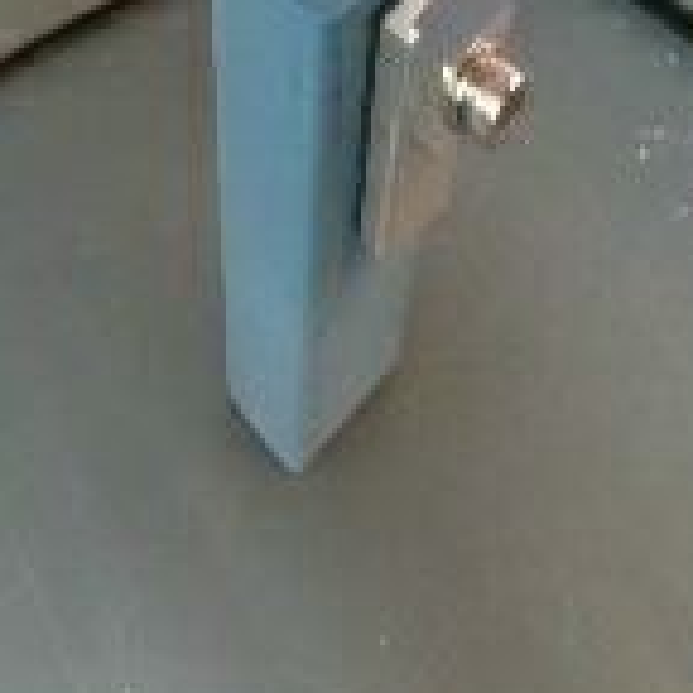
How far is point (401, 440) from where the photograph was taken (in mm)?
192

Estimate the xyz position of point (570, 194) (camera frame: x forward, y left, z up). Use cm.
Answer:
(23.4, -6.8, 3.5)

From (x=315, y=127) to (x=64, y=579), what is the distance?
4.01 inches

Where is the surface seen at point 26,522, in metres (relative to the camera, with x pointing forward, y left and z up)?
(0.176, 0.077, -0.032)

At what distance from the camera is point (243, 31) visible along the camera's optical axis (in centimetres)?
12.3

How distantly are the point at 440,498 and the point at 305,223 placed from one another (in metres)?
0.07

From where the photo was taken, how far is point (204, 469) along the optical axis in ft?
0.61

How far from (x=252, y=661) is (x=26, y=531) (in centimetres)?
5.9

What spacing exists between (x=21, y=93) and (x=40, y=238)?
0.05 m

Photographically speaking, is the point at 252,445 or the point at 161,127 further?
the point at 161,127

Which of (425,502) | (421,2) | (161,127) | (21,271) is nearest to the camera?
(421,2)

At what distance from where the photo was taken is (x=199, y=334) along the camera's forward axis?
20.4 centimetres

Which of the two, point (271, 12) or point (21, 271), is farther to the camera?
point (21, 271)

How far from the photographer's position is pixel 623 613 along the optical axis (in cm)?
17.4

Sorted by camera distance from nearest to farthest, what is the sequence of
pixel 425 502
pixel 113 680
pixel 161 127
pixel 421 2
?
pixel 421 2 → pixel 113 680 → pixel 425 502 → pixel 161 127

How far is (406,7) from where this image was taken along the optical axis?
11.5cm

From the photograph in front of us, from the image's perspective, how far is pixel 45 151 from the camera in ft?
0.77

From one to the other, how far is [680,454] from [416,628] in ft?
0.25

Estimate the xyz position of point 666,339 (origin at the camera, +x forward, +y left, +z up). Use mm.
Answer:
(210, -86, 2)

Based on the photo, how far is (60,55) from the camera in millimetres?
257

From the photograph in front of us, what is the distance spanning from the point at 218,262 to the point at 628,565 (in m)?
0.12

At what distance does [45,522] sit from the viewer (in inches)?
6.94

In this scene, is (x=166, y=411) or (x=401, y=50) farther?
(x=166, y=411)
